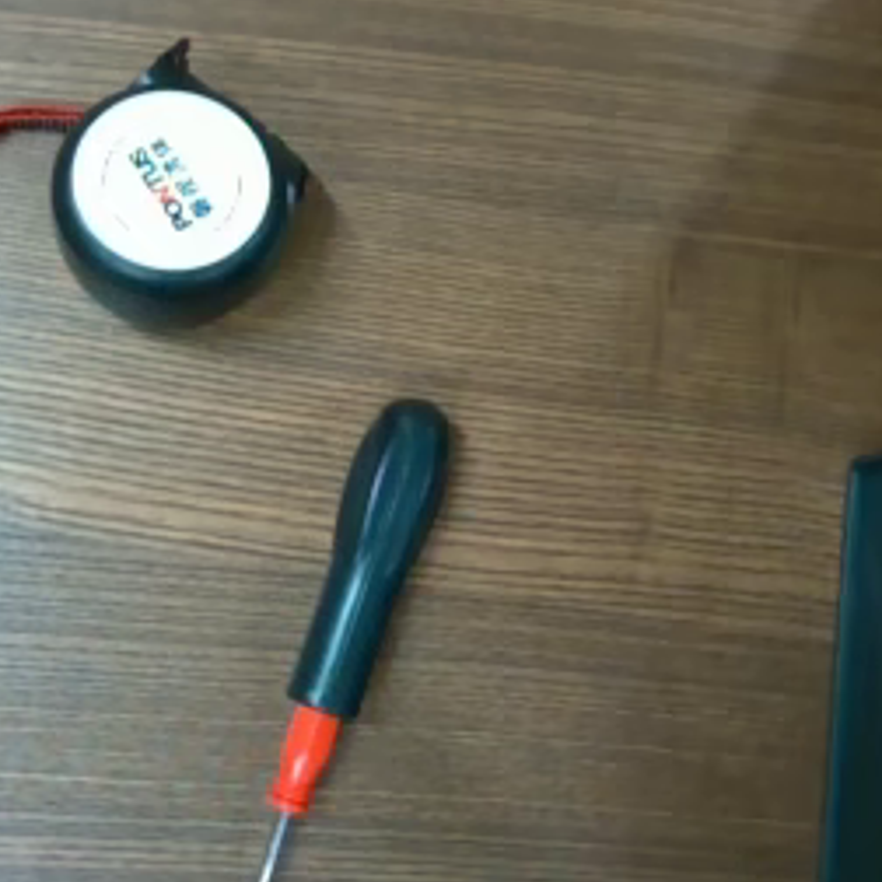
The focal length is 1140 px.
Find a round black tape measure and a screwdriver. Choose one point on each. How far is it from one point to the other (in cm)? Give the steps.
Round black tape measure: at (176, 183), depth ≈ 25.6 cm
Screwdriver: at (397, 481), depth ≈ 26.8 cm
Difference across the image ≈ 8.5 cm
Depth difference = 26.8 - 25.6 = 1.2 cm
Total distance = √(difference across the image² + depth difference²) = √(8.5² + 1.2²) = 8.6 cm
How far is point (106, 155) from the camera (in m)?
0.255
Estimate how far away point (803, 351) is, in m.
0.310
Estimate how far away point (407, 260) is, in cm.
30.0
